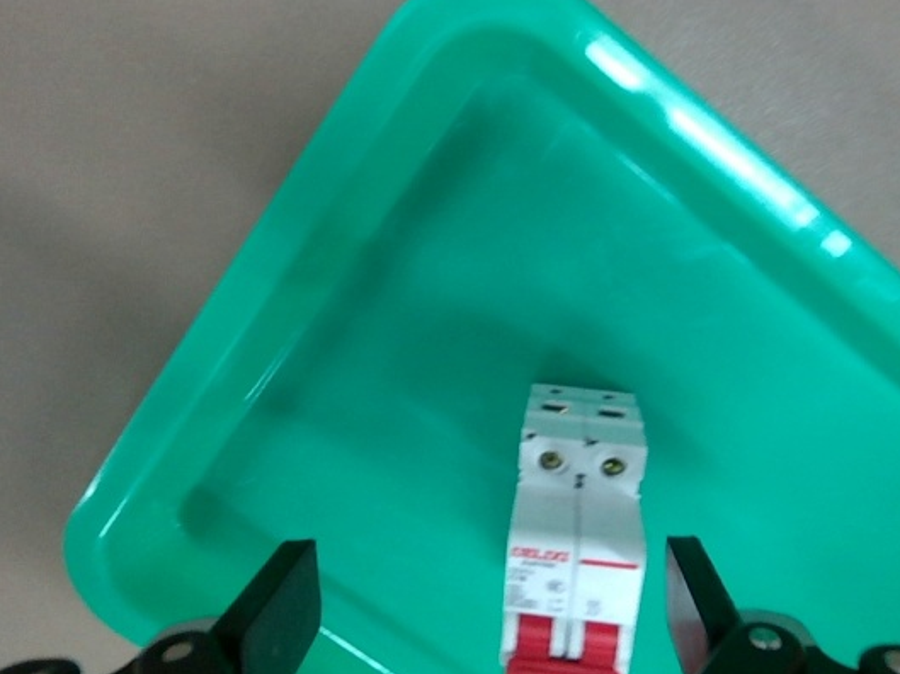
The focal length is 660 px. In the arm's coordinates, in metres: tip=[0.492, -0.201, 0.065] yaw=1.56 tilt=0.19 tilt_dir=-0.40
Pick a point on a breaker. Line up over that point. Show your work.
Breaker: pixel (574, 560)
Spot straight below the gripper: (516, 430)
Error right in the picture ≈ 0.021 m
Error up in the picture ≈ -0.002 m
Picture right, in the arm's axes = (cos(yaw), sin(yaw)) = (cos(1.56), sin(1.56)) = (0.011, 1.000)
Picture up, in the arm's axes = (-sin(yaw), cos(yaw)) = (-1.000, 0.011)
Move = error right × picture right + error up × picture up = 0.021 × (0.011, 1.000) + (-0.002) × (-1.000, 0.011) = (0.002, 0.021) m
New position = tip + move = (0.492, -0.201) + (0.002, 0.021) = (0.494, -0.180) m
Distance to move = √(0.002² + 0.021²) = 0.021 m
Lined up before the move (within 0.02 m)? 0.021 ≥ 0.02, so no
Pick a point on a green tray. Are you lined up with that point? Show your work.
Green tray: pixel (412, 162)
Spot straight below the gripper: (516, 430)
Error right in the picture ≈ -0.030 m
Error up in the picture ≈ 0.092 m
Picture right, in the arm's axes = (cos(yaw), sin(yaw)) = (cos(1.56), sin(1.56)) = (0.011, 1.000)
Picture up, in the arm's axes = (-sin(yaw), cos(yaw)) = (-1.000, 0.011)
Move = error right × picture right + error up × picture up = -0.030 × (0.011, 1.000) + 0.092 × (-1.000, 0.011) = (-0.092, -0.029) m
New position = tip + move = (0.492, -0.201) + (-0.092, -0.029) = (0.400, -0.230) m
Distance to move = √((-0.092)² + (-0.029)²) = 0.096 m
Lined up (within 0.02 m)? 0.096 ≥ 0.02, so no
